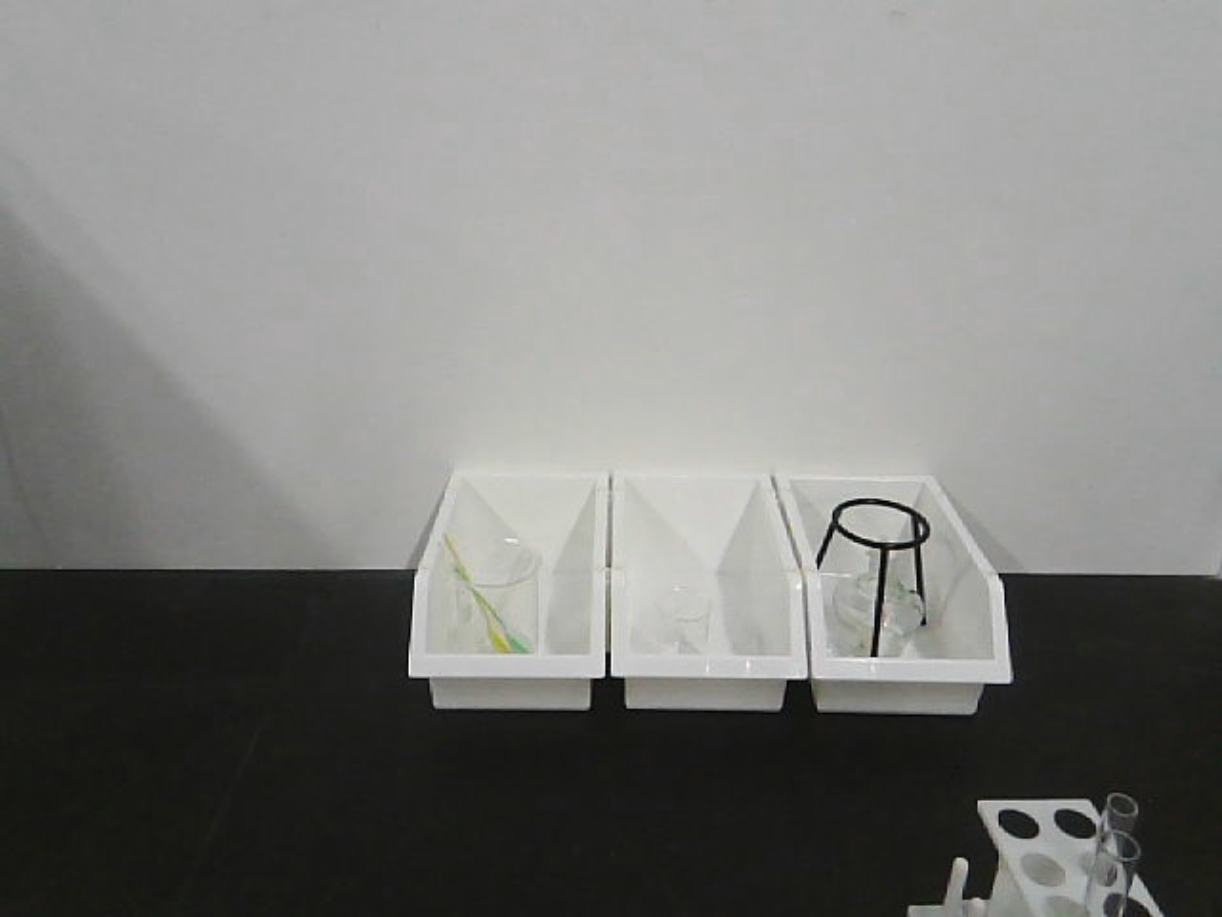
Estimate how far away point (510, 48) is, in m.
0.768
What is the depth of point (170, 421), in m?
0.909
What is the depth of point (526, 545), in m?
0.937
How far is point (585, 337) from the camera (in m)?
0.869
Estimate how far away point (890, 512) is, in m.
0.918
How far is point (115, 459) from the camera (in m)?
0.924
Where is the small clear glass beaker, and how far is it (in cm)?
(680, 621), 86.7 cm
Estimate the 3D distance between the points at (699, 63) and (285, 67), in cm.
34.3
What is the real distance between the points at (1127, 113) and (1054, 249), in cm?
11.9
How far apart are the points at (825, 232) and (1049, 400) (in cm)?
27.8
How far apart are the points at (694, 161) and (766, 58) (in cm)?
9.9
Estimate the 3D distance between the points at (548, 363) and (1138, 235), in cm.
53.5
